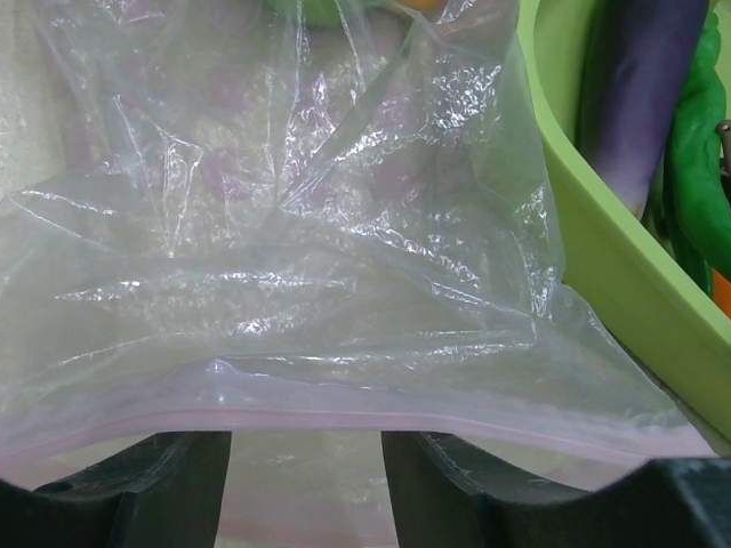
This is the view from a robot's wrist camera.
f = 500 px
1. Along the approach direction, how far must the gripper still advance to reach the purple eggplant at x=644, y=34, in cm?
18.3 cm
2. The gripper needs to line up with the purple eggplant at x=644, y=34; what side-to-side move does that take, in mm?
174 mm to the right
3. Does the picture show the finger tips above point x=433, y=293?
no
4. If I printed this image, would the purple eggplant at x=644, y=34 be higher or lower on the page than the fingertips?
higher
